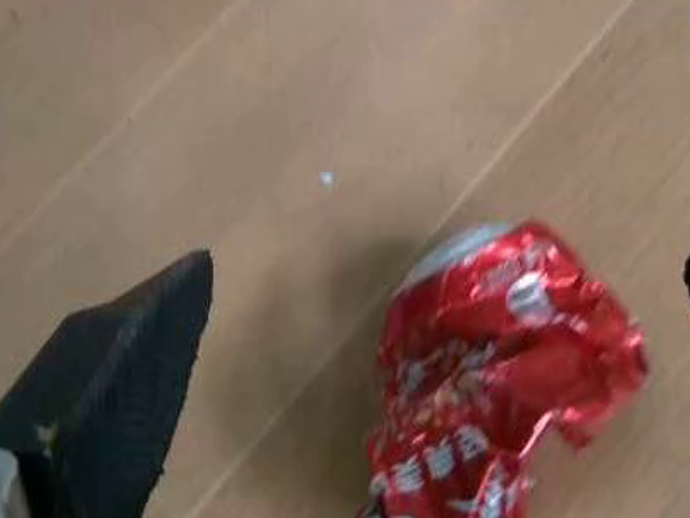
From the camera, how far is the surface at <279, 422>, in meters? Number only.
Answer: 0.24
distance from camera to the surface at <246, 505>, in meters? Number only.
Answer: 0.23
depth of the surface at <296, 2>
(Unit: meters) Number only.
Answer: 0.30
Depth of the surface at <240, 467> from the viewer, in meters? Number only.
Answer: 0.24
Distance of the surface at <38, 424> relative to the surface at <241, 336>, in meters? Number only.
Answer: 0.17
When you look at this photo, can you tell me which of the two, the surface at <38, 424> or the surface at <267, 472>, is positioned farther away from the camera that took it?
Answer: surface at <267, 472>
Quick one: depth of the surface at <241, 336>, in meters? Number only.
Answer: 0.25
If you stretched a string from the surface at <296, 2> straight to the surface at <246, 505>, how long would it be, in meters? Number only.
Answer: 0.19
